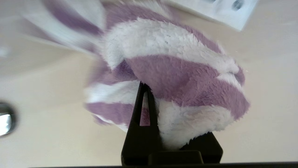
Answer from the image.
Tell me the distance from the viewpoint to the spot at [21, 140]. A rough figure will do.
11 inches
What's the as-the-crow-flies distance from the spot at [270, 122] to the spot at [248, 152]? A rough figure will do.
2 inches
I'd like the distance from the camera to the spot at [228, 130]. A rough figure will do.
9 inches
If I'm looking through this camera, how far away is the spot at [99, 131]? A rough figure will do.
10 inches
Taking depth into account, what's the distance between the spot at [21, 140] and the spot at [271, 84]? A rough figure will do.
17 inches
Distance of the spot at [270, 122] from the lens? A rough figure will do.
8 inches
